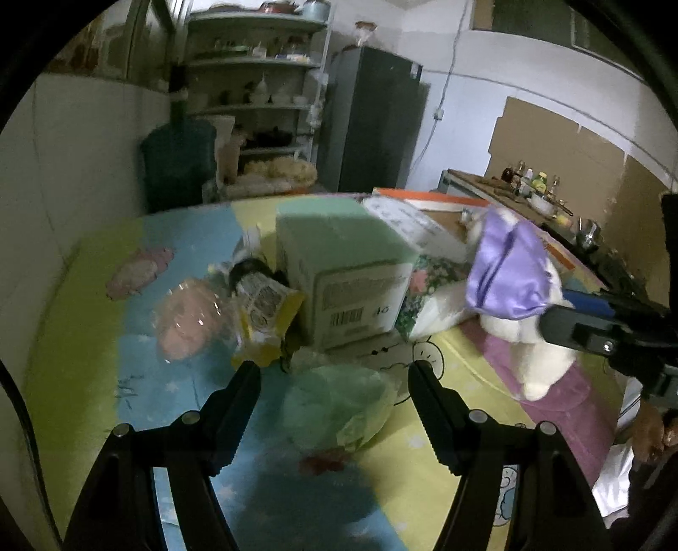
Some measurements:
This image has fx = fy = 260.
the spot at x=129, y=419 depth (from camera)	11 cm
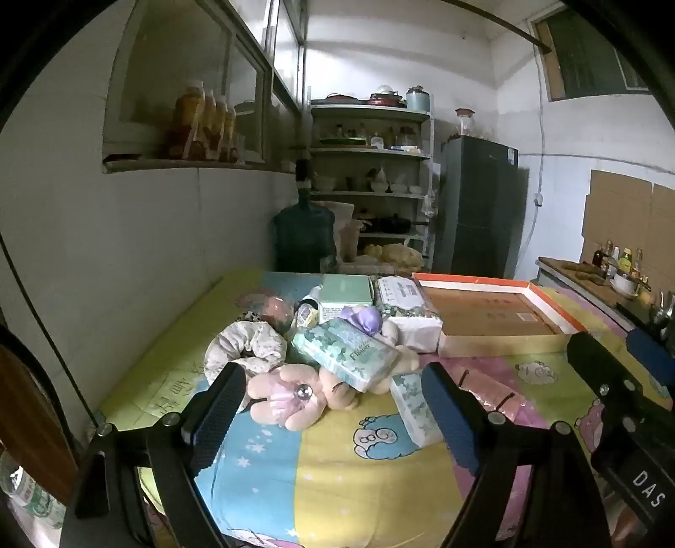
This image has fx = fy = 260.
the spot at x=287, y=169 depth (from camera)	139 cm
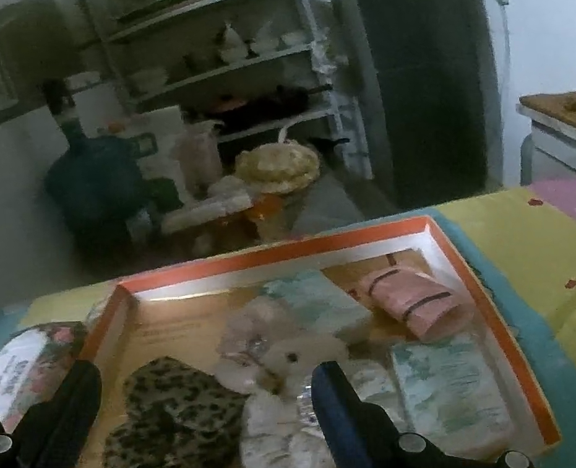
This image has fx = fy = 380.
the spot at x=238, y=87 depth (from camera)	199 cm
